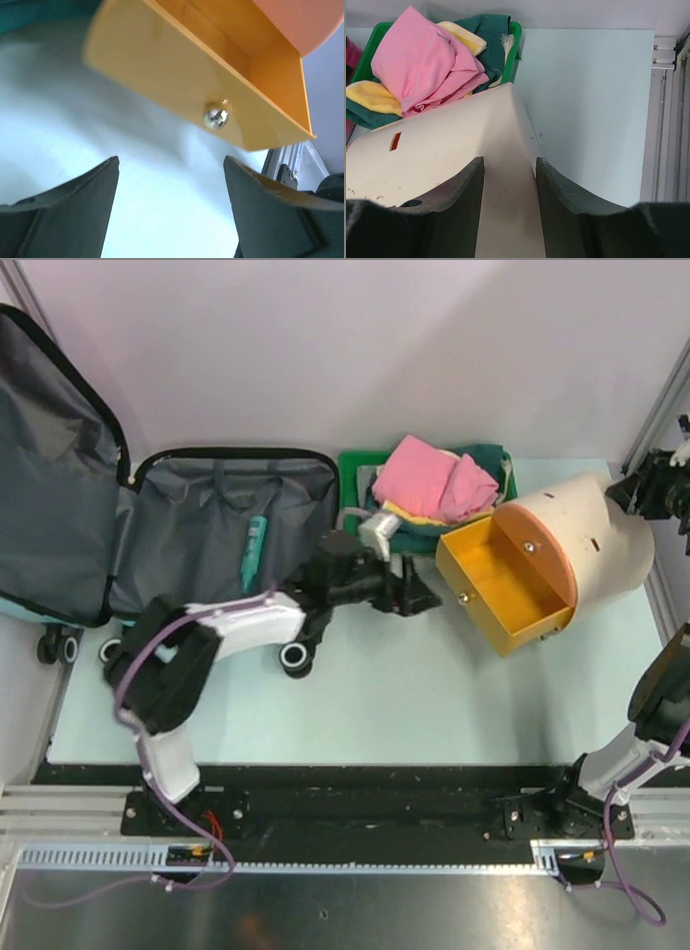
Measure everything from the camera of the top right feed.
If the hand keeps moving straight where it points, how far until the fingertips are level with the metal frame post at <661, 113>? Around 7.6 inches
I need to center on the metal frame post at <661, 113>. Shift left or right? Right
